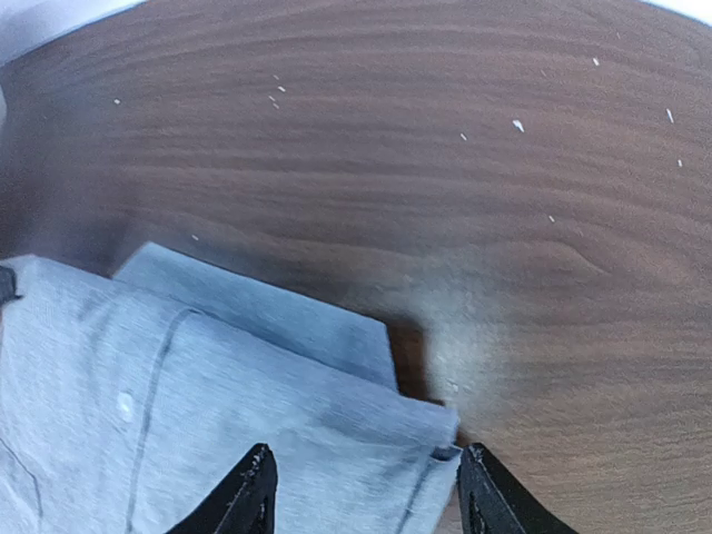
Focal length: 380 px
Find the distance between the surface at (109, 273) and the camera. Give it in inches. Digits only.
7.5
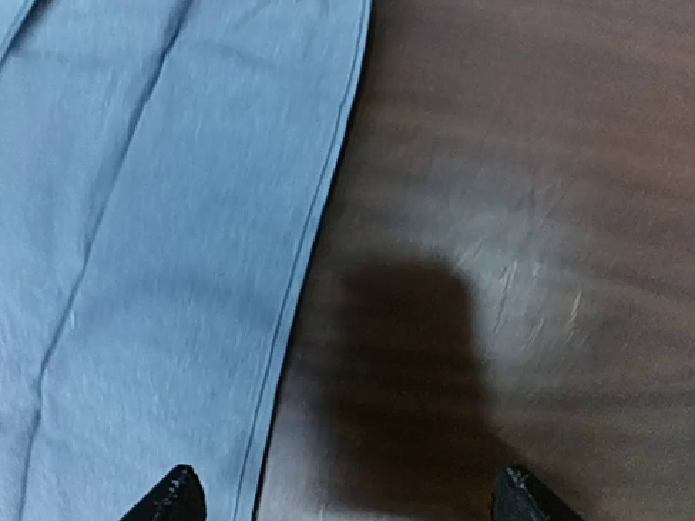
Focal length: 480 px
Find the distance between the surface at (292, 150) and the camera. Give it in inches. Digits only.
5.4
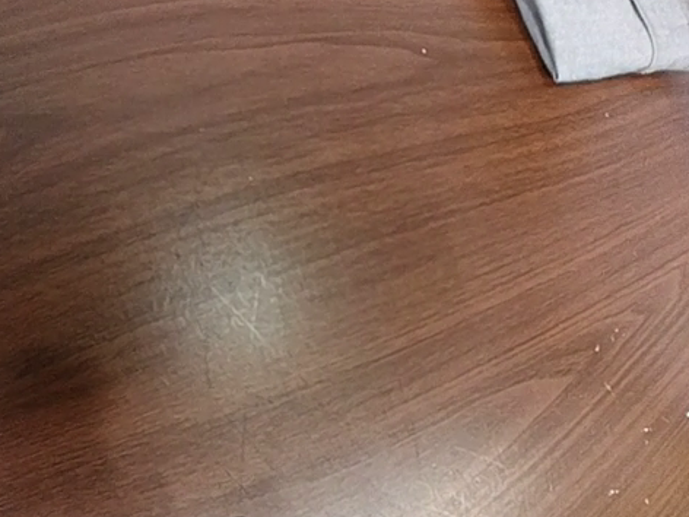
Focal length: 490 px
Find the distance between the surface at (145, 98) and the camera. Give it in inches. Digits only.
7.3
